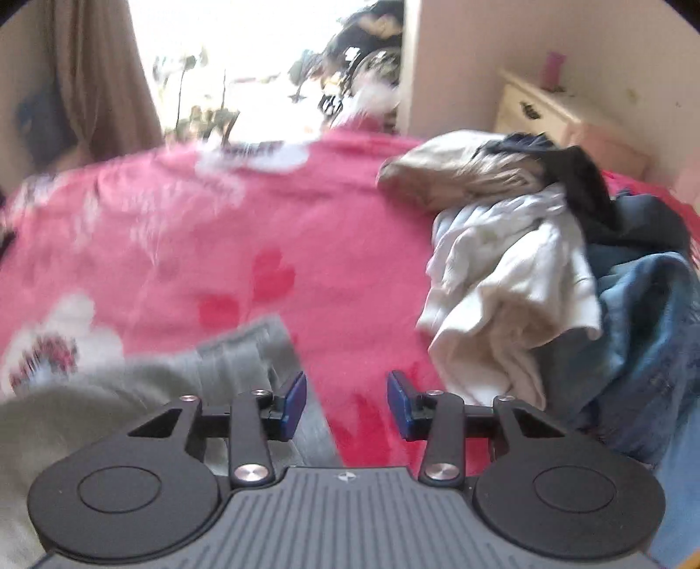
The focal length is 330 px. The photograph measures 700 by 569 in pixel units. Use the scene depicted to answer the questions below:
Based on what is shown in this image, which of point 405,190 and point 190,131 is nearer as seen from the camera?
point 405,190

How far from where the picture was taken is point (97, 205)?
439mm

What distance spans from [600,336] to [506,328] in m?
0.082

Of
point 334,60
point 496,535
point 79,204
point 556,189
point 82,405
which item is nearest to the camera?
point 496,535

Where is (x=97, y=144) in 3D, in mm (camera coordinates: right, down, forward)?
(-1279, -791, 1147)

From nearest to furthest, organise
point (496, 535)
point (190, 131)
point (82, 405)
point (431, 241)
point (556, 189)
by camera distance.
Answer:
point (496, 535) < point (82, 405) < point (556, 189) < point (431, 241) < point (190, 131)

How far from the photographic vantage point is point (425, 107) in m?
1.222

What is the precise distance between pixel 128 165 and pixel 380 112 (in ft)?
4.204

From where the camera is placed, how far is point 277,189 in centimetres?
43.7

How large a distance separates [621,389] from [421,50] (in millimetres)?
1376

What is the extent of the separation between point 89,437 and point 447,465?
0.861ft

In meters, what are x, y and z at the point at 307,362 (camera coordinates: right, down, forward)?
(-0.036, 0.054, 0.281)

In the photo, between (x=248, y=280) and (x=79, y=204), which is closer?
(x=248, y=280)

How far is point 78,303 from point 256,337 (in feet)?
0.889

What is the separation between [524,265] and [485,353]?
7.7 centimetres

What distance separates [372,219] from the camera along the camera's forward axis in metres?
0.399

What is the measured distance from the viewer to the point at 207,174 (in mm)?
465

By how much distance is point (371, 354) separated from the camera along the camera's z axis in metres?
0.285

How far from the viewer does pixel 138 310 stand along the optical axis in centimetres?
30.9

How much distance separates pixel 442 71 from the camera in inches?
42.31

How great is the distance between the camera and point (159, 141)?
1.254 metres

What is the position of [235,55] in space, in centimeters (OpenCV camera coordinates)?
(-73.7, -158.8, 158.9)

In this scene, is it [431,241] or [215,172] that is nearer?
[431,241]
